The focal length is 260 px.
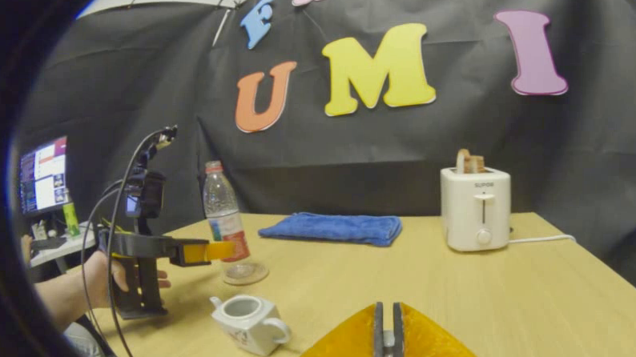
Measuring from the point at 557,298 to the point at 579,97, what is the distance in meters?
0.544

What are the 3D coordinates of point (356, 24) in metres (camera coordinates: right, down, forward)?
(0.086, -0.608, 0.732)

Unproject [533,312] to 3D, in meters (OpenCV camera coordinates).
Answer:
(0.237, 0.181, 0.177)

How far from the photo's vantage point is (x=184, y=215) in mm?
1138

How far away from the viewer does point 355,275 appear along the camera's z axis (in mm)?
398

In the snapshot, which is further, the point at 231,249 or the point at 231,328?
the point at 231,249

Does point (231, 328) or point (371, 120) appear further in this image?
point (371, 120)

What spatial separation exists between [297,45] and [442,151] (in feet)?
2.467

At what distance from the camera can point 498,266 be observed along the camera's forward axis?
317mm

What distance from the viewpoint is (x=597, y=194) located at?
335 millimetres

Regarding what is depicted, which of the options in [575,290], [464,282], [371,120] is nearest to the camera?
[575,290]

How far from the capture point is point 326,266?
455 mm

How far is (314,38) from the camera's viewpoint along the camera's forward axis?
2.797 feet

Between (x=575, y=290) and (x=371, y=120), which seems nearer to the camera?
(x=575, y=290)

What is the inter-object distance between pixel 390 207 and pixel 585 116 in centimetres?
62.5

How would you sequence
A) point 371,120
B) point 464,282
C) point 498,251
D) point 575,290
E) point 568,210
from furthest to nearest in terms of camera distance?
point 371,120 → point 568,210 → point 498,251 → point 464,282 → point 575,290

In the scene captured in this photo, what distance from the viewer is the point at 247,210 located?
3.511 ft

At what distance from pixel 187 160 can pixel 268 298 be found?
1.054 metres

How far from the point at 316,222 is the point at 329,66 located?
592 mm

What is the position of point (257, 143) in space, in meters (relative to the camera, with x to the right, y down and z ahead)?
(-0.248, -0.157, 1.001)

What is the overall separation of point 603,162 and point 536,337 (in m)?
0.551

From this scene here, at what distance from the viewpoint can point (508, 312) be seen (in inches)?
7.75

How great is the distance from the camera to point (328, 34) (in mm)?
813
